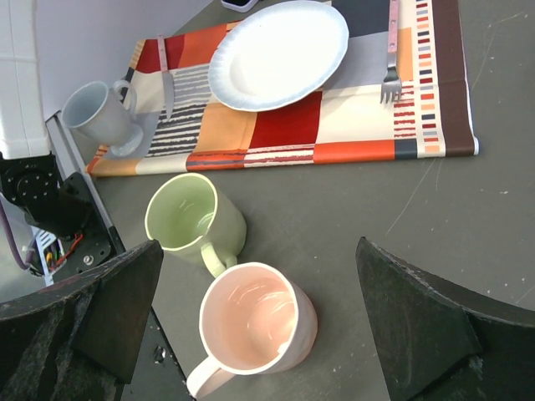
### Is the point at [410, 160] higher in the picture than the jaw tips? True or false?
true

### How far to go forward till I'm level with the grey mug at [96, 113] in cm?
30.8cm

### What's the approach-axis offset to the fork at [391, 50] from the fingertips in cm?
35.2cm

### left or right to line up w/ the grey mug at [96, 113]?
left

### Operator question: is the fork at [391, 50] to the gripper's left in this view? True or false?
false

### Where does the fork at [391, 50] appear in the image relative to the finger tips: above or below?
above

